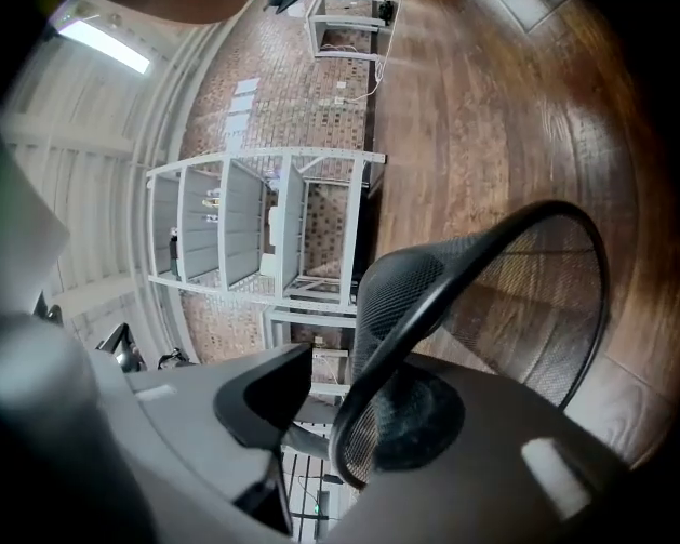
camera depth of the surface at (391, 210) ... 0.73m
the surface at (264, 130) distance from lens ... 1.27m
depth at the surface at (263, 211) ... 1.46m
